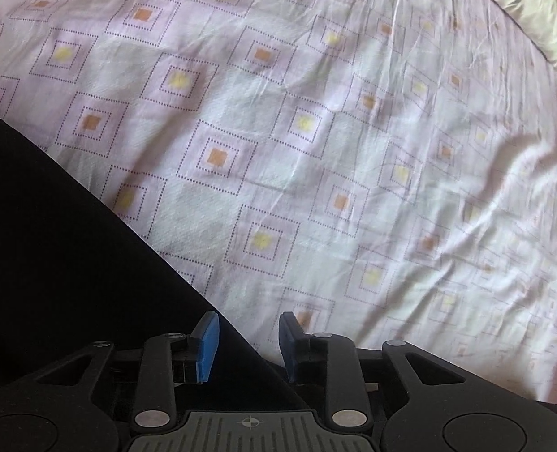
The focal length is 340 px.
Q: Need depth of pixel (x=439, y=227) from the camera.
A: 25.6 cm
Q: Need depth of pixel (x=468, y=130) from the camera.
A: 27.5 cm
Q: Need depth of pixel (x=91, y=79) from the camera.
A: 17.6 cm
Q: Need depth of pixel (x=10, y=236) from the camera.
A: 13.7 cm
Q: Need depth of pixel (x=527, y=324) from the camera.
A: 30.4 cm
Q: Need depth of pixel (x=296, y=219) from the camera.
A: 21.6 cm
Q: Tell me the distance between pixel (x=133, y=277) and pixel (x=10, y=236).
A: 7.6 cm
